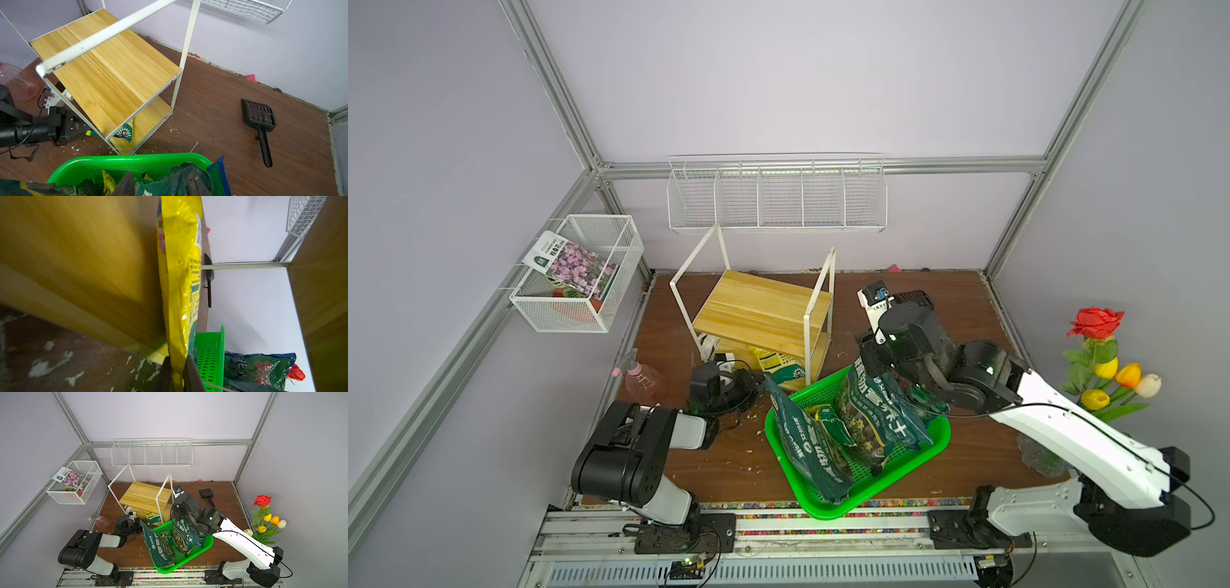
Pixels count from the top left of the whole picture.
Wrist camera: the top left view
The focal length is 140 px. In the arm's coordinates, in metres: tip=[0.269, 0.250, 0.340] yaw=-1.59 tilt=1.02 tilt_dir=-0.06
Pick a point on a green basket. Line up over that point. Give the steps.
Green basket: at (110, 163)
Spot straight below the gripper: (151, 191)
Offset right in the image ≈ -0.097 m
Offset up in the image ≈ 0.048 m
Image right, in the arm's axes = (cos(yaw), sin(yaw)) = (cos(-1.59), sin(-1.59)) = (-0.019, -1.000)
Image up, in the arm's axes = (-sin(yaw), cos(yaw)) = (1.000, -0.019)
Move = offset right × image right + offset up × image up = -0.097 × (-0.019, -1.000) + 0.048 × (1.000, -0.019) = (0.050, 0.096) m
Goal = tip + move = (0.269, 0.250) + (0.050, 0.096) = (0.319, 0.346) m
Length of the move = √(0.050² + 0.096²) = 0.108 m
Lined up before the move (within 0.02 m)? 0.108 ≥ 0.02, so no
